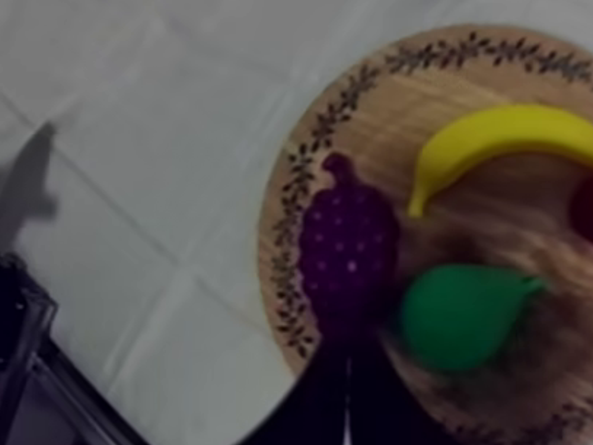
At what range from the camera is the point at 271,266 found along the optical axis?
1.350 feet

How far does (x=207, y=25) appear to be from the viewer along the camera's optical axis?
0.478 m

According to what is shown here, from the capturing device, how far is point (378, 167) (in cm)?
39.2

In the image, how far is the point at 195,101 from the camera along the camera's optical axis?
0.471m

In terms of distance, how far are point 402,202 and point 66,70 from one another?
0.390m

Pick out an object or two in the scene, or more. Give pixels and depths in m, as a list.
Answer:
- green pear [461,315]: 0.306 m
- round wooden board [313,137]: 0.413 m
- banana [513,145]: 0.338 m

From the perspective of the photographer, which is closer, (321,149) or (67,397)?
(321,149)

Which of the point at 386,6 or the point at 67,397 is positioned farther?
the point at 67,397

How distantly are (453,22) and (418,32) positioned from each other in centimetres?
2.8

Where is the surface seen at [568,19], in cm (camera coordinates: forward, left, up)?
(35.2, -19.1, 14.7)

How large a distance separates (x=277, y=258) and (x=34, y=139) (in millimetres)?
328

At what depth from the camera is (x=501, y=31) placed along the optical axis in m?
0.362

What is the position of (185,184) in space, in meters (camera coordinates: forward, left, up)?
(0.463, 0.092, 0.031)

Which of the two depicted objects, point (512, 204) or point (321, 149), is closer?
point (512, 204)

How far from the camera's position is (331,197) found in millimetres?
357

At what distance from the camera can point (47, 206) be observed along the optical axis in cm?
53.3

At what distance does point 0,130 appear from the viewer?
1.931 feet

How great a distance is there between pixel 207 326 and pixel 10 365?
0.763ft
